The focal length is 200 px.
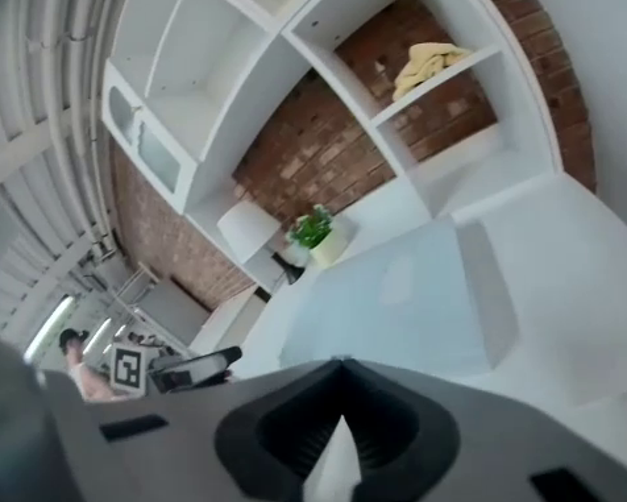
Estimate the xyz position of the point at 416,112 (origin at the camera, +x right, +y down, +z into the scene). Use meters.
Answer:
(0.294, -0.423, 0.480)

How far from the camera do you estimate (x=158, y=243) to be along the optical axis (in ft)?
6.16

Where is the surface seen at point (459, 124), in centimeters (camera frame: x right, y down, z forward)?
(41.4, -38.7, 44.0)

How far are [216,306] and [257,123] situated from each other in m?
2.27

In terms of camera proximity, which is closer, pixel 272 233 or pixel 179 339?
pixel 272 233

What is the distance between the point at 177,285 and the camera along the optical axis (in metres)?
2.37

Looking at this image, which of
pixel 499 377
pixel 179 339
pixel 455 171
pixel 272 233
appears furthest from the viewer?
pixel 179 339

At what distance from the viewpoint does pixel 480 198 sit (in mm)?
312

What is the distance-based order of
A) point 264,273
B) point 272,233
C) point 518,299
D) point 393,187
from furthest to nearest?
point 264,273
point 272,233
point 393,187
point 518,299

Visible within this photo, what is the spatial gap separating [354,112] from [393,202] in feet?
1.20

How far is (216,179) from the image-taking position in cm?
75.7

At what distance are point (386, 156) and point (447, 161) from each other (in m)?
0.27

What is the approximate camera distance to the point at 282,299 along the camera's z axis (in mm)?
749

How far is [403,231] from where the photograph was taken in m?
0.47

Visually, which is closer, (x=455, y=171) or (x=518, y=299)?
(x=518, y=299)

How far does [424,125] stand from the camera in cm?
49.2

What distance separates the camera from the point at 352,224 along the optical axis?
0.73 m

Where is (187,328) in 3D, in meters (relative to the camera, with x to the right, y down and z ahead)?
(-1.568, 0.921, 2.181)

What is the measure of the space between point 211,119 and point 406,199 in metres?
0.72

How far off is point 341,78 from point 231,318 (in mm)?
1399

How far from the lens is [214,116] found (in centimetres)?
61.7

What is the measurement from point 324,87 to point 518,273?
0.70m

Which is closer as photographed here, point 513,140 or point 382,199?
point 513,140
